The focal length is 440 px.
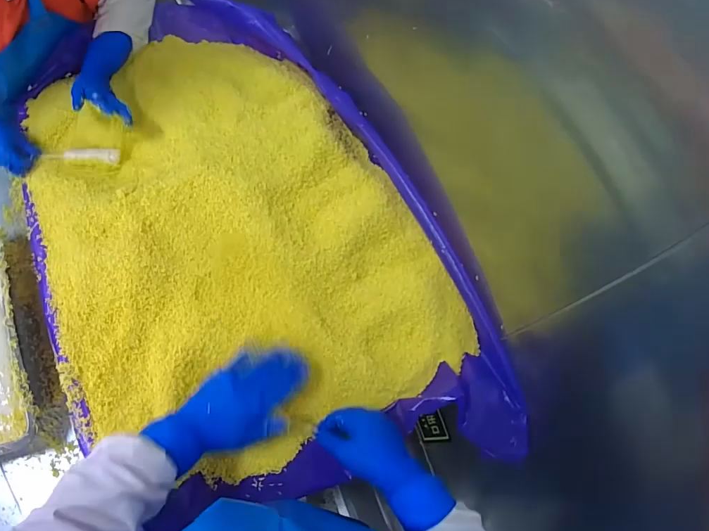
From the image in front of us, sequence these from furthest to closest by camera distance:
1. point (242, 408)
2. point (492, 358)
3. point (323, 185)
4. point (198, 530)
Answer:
1. point (323, 185)
2. point (492, 358)
3. point (242, 408)
4. point (198, 530)

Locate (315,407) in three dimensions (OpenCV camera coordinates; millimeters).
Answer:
(-47, 188, 555)

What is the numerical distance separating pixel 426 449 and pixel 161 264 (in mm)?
710

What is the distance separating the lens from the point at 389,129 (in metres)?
0.72

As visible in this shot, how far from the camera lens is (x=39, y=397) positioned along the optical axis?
50.4 cm

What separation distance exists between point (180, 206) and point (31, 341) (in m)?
0.33

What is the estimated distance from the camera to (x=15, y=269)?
1.873 ft

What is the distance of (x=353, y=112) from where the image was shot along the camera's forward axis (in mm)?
707

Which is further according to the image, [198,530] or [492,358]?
[492,358]

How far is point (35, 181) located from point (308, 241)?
477mm

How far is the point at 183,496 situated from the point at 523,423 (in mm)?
487

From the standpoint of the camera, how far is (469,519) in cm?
42.4

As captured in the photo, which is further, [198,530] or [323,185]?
[323,185]

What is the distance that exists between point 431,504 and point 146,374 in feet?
1.35

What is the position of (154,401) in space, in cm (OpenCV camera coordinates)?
(-26.2, 18.2, 51.3)

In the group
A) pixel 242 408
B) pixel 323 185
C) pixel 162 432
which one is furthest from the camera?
pixel 323 185

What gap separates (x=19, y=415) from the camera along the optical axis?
43.8 centimetres

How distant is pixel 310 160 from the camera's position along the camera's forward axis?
2.224 feet

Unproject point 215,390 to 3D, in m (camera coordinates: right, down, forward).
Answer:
(-0.163, 0.149, 0.481)

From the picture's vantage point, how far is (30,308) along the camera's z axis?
0.56 meters

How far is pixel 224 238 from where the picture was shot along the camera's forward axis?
23.92 inches

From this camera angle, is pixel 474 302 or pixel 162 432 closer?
pixel 162 432

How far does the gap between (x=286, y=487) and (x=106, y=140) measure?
0.62m
